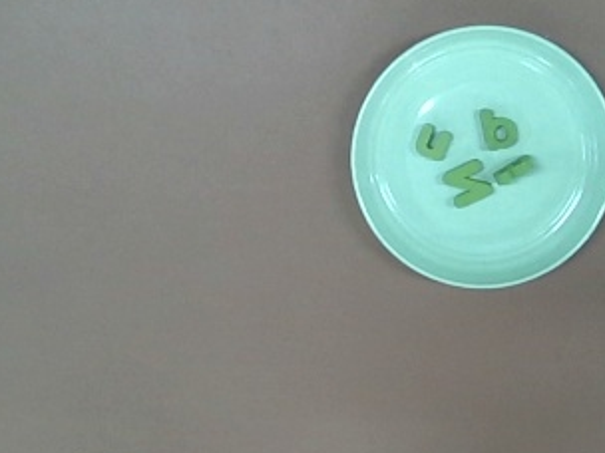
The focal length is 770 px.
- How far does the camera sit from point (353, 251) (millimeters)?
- 629 mm
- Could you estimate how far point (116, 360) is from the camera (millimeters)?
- 685 mm
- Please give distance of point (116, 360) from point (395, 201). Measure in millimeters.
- 279 mm
